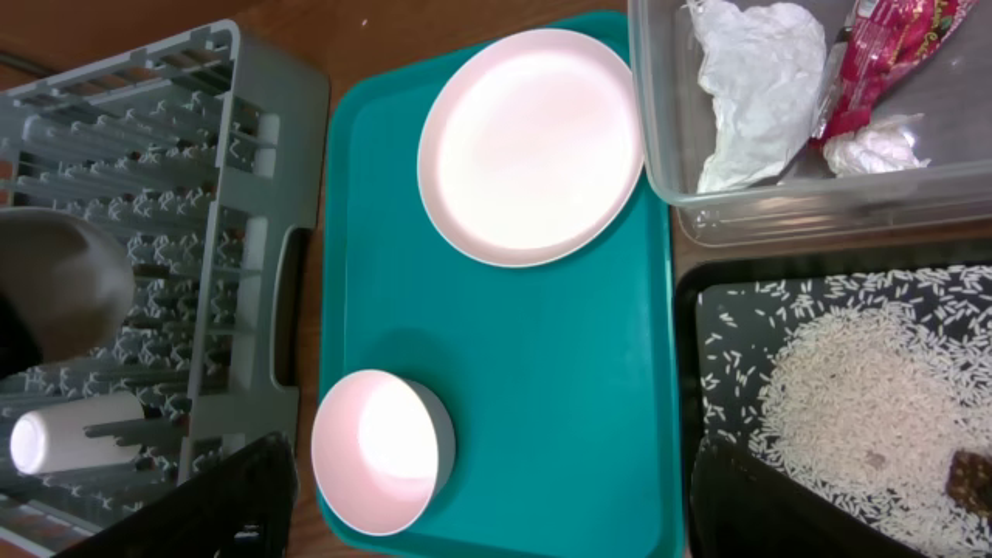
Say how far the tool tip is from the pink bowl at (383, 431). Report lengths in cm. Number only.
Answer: 35.1
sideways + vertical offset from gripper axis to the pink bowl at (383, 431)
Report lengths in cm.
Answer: left by 9.2 and down by 22.1
